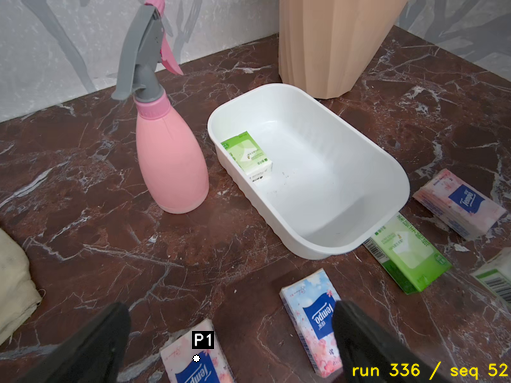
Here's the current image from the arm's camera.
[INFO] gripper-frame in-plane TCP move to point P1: 3.0 centimetres to the left; 12.7 centimetres down
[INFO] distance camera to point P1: 19.3 centimetres
